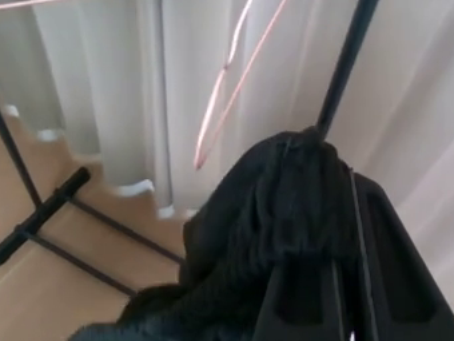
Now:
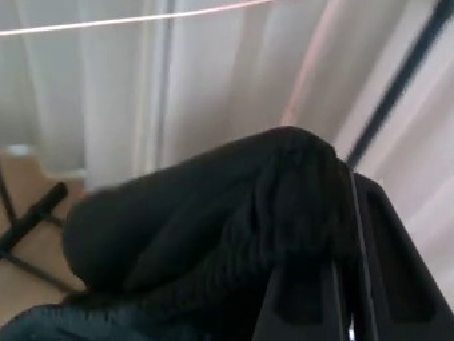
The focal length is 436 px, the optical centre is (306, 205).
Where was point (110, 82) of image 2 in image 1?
[114, 65]
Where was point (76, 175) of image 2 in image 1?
[95, 160]
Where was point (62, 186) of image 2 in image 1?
[84, 171]
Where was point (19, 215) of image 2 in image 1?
[43, 199]
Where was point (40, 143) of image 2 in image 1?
[65, 127]
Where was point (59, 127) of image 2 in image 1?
[76, 113]
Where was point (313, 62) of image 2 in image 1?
[301, 33]
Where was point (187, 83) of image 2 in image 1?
[183, 62]
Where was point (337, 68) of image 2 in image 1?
[324, 38]
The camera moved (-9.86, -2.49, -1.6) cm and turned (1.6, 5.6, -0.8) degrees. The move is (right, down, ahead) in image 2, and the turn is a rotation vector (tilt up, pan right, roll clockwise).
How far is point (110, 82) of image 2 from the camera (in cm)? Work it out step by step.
In image 1: (114, 65)
Lens distortion: small
Without the rotation = (114, 65) rotated by (-1.6, -5.6, 0.8) degrees = (65, 69)
Disparity in x = 65 - 110 = -45 px
Pixels from centre = 65 - 306 = -241 px
Depth = (focal length * move right - pixels from centre * move ahead) / disparity = (436 * (-9.86) - (-241) * (-1.6)) / (-45) = (-4298.96 - 385.6) / (-45) = -4684.56 / (-45) = 104.1 cm
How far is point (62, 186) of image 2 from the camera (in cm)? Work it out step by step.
In image 1: (84, 171)
Lens distortion: small
Without the rotation = (84, 171) rotated by (-1.6, -5.6, 0.8) degrees = (28, 178)
Disparity in x = 28 - 62 = -34 px
Pixels from centre = 28 - 306 = -278 px
Depth = (focal length * move right - pixels from centre * move ahead) / disparity = (436 * (-9.86) - (-278) * (-1.6)) / (-34) = (-4298.96 - 444.8) / (-34) = -4743.76 / (-34) = 139.5 cm
